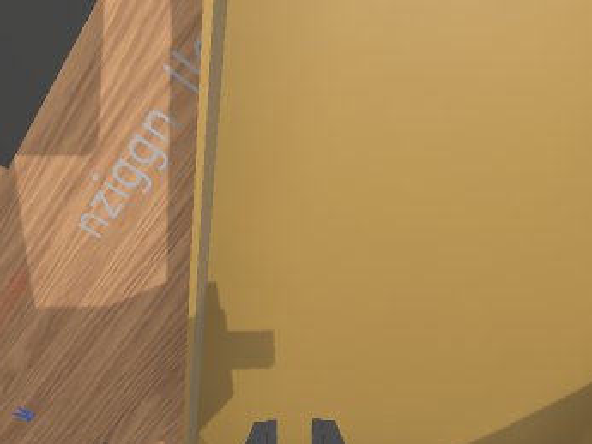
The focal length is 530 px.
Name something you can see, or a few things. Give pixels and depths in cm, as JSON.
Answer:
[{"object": "tray", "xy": [508, 184], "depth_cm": 19.6}]

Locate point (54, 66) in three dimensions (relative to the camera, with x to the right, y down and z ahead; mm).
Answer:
(-77, -48, 176)

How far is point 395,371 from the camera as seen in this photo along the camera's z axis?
0.793ft

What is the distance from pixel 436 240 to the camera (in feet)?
0.679

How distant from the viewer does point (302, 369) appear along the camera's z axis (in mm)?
240

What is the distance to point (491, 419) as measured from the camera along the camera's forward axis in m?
0.260

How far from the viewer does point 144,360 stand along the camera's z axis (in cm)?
23.9

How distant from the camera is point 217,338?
0.752ft

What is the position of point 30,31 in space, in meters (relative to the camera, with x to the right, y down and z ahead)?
(-0.082, -0.057, 0.171)

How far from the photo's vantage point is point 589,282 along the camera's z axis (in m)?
0.218

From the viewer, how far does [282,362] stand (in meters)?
0.237
